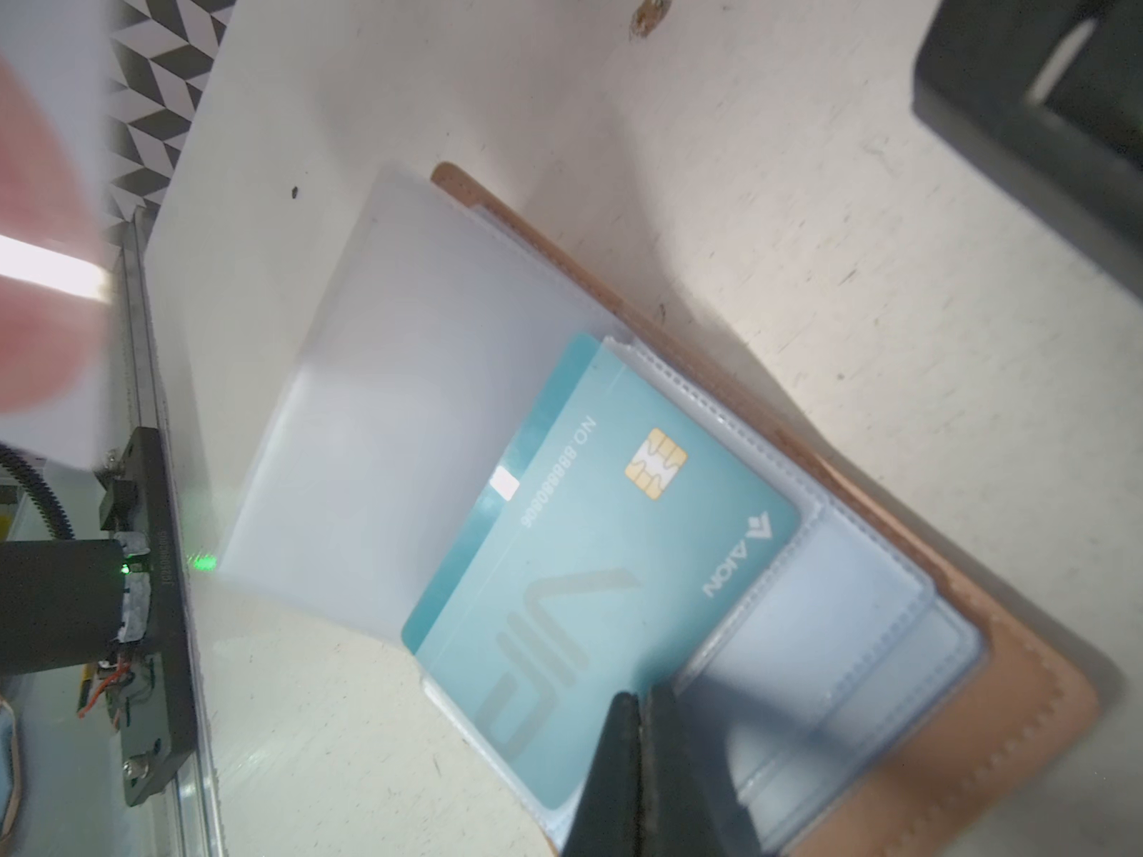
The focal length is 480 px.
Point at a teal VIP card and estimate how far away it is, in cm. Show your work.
Position in the image: (623, 528)
Edge pixels: (456, 707), (695, 424)
Size in pixels = sqrt((695 - 456)^2 + (707 - 424)^2) = 370 px
True size ≈ 7.2 cm
Depth = focal length * true size / size in pixels = 480 * 7.2 / 370 = 9.3 cm
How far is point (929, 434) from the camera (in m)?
0.08
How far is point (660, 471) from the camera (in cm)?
8.5
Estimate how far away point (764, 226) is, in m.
0.10
